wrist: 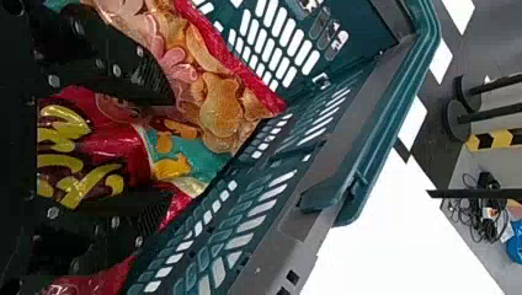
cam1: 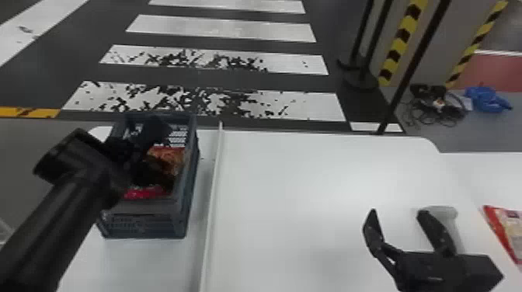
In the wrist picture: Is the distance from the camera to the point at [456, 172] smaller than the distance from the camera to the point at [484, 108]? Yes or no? Yes
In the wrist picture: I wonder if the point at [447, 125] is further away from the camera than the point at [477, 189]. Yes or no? Yes
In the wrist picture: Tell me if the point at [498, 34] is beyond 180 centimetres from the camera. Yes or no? Yes
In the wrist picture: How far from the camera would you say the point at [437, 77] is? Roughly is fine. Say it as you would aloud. One hundred ninety-eight centimetres
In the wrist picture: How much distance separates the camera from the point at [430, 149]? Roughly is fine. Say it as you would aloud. One hundred seventy-eight centimetres
